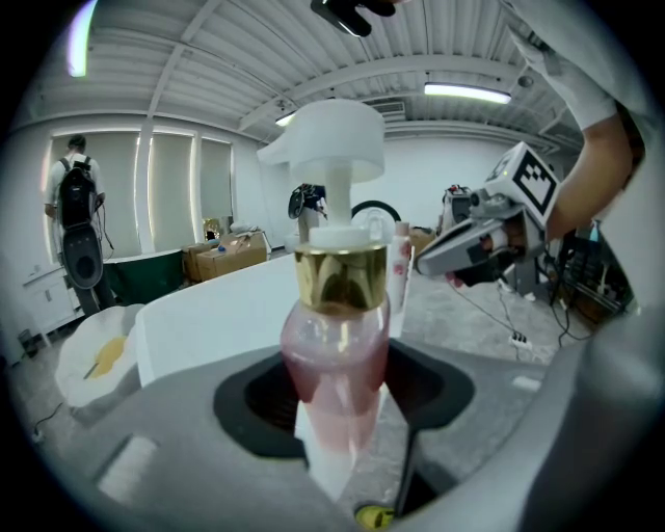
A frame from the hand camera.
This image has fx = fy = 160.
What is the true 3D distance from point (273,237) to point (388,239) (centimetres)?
272.6 centimetres
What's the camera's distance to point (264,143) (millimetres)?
2964 millimetres
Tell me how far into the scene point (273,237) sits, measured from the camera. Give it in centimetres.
374.5 centimetres
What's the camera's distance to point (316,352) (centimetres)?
7.5 centimetres
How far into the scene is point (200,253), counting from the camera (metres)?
1.679 metres
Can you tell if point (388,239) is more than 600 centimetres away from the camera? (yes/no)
no
